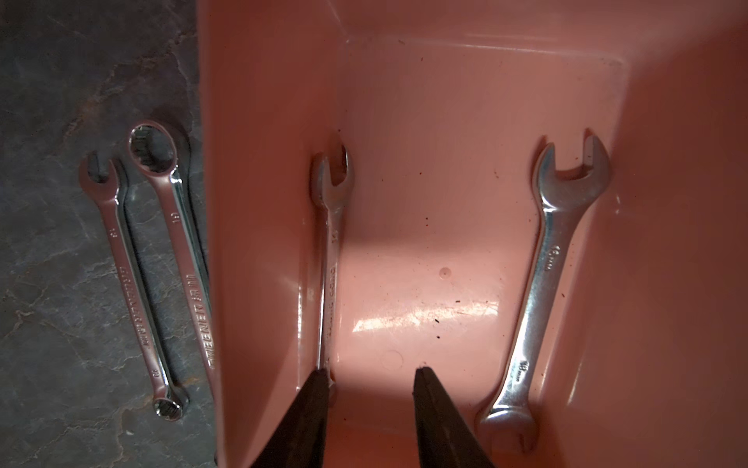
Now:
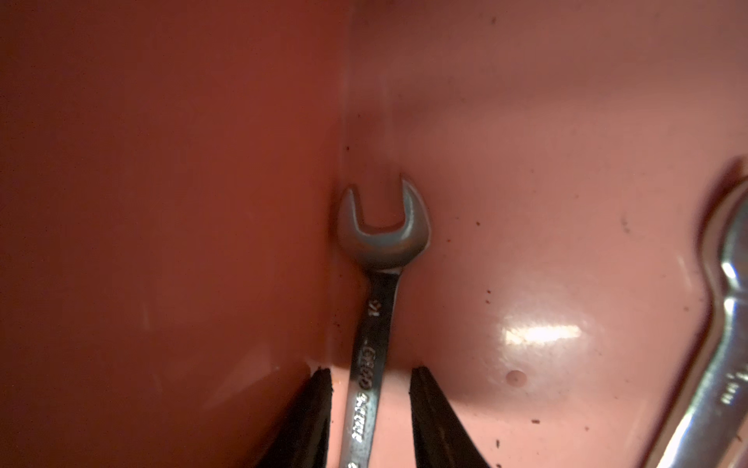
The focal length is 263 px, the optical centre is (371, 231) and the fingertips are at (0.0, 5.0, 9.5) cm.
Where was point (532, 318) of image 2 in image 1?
[451, 234]
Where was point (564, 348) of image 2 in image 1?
[470, 251]
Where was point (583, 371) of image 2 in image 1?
[482, 264]
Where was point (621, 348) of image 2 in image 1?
[500, 248]
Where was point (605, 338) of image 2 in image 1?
[492, 243]
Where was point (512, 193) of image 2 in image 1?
[436, 156]
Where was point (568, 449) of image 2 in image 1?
[477, 317]
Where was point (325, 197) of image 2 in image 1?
[308, 160]
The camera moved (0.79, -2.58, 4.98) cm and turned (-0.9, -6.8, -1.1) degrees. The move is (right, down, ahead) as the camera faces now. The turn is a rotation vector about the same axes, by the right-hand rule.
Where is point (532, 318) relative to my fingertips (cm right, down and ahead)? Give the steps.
In image 1: (451, 234)
Lens distortion: small
Without the rotation = (451, 234) rotated by (0.9, 6.8, 1.1) degrees = (487, 232)
Shift in y = 232 − 318 = -86 px
Pixels from centre = 232 − 231 = 1 px
Depth = (focal length × move down − pixels from centre × move ahead) ÷ shift = (263 × (-2.58) − 1 × 4.98) ÷ (-86) = (-678.54 − 4.98) ÷ (-86) = -683.52 ÷ (-86) = 7.9 cm
Right of the camera = (x − centre x) × depth ÷ focal length = (532 − 371) × 7.9 ÷ 263 = 4.8 cm
Down from the camera = (y − centre y) × depth ÷ focal length = (318 − 231) × 7.9 ÷ 263 = 2.6 cm
From the fingertips = (right, down, depth) − fingertips = (4.8, 2.6, 7.9) − (0.0, 5.0, 9.5) = (4.8, -2.4, -1.6) cm
Is that point where the fingertips would close? no
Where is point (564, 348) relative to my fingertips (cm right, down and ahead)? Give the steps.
In image 1: (470, 251)
Lens distortion: small
Without the rotation = (470, 251) rotated by (0.9, 6.8, 1.1) degrees = (507, 250)
Shift in y = 250 − 348 = -98 px
Pixels from centre = 250 − 231 = 19 px
Depth = (focal length × move down − pixels from centre × move ahead) ÷ shift = (263 × (-2.58) − 19 × 4.98) ÷ (-98) = (-678.54 − 94.62) ÷ (-98) = -773.16 ÷ (-98) = 7.9 cm
Right of the camera ≈ 5.8 cm
Down from the camera ≈ 3.3 cm
From the fingertips = (right, down, depth) − fingertips = (5.8, 3.3, 7.9) − (0.0, 5.0, 9.5) = (5.8, -1.7, -1.6) cm
Is that point where the fingertips would close? no
